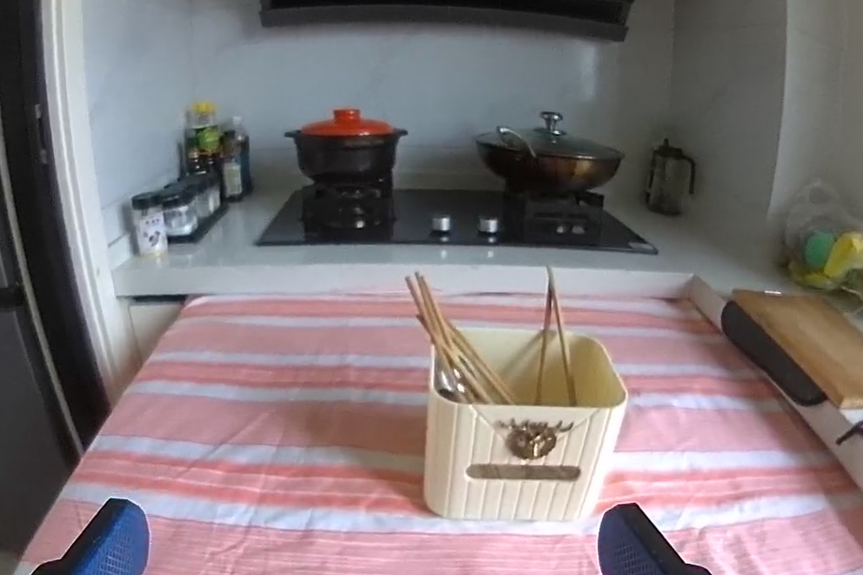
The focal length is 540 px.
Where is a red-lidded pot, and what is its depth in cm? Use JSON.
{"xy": [343, 148], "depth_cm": 97.4}
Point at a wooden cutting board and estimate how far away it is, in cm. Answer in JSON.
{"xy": [792, 324], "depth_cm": 60.3}
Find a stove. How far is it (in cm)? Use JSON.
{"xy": [353, 210], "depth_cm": 103.0}
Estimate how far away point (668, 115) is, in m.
1.186
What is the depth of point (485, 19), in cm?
104.9
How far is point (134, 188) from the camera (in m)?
0.918
